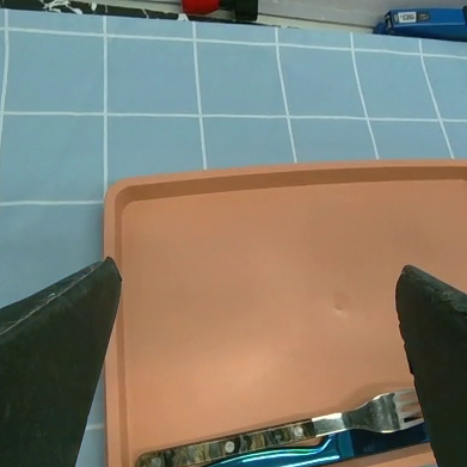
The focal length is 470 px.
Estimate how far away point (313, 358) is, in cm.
33.8
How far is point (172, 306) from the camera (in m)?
0.333
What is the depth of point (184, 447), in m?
0.290
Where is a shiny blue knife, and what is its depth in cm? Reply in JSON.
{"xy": [253, 466], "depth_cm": 29.2}
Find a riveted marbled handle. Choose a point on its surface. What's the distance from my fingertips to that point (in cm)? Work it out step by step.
Where the fingertips would meet: at (254, 277), depth ~ 14.9 cm
Riveted marbled handle: at (161, 460), depth ~ 28.4 cm
Forward = object depth - fingertip depth = 28.4 - 14.9 = 13.5 cm
Right of the fingertips ~ -5.8 cm
Down from the fingertips ~ 12.9 cm
Distance = sqrt(forward**2 + right**2 + down**2) = sqrt(13.5**2 + (-5.8)**2 + 12.9**2) = 19.6 cm
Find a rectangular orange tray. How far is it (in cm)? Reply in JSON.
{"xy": [257, 315], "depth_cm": 34.2}
